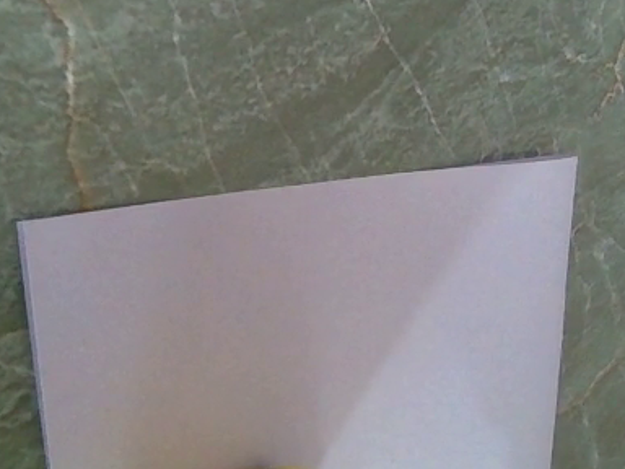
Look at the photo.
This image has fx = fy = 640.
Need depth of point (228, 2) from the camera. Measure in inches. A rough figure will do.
3 in
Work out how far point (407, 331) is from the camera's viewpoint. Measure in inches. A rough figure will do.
4 in
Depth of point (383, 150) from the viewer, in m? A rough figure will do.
0.09 m
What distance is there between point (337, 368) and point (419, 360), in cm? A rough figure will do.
2 cm
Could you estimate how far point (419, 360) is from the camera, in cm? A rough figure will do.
11 cm
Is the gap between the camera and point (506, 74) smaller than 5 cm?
no
